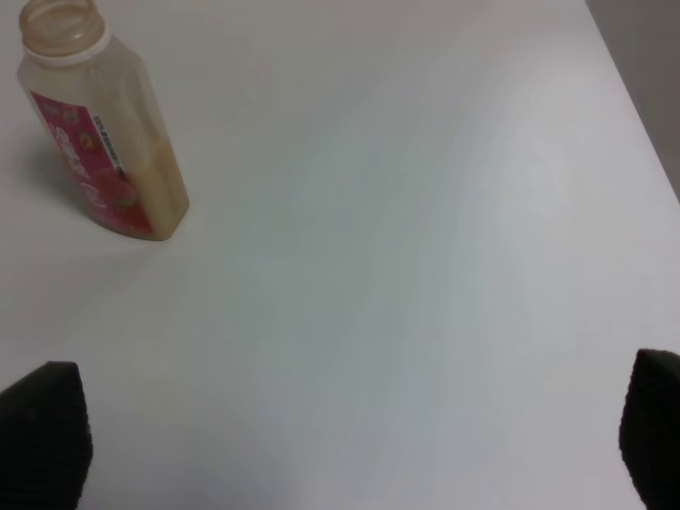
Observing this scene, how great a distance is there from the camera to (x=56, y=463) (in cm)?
10.7

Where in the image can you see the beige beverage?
[163, 181]

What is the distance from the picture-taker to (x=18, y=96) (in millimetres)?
522

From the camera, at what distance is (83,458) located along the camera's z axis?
118 millimetres

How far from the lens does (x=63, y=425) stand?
110 mm

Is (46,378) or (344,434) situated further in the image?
(344,434)

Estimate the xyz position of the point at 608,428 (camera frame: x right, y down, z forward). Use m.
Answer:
(0.146, 0.092, 0.350)

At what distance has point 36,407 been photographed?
10.0cm

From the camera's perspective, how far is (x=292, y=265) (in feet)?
1.37

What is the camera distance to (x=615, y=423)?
13.85 inches

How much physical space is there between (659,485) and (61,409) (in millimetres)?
102

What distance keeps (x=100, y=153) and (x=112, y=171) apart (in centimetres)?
1.5

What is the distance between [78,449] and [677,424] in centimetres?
10.2

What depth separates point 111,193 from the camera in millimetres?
385

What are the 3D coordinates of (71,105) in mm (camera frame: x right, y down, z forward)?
(-132, -76, 320)

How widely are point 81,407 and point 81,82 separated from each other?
0.24 metres
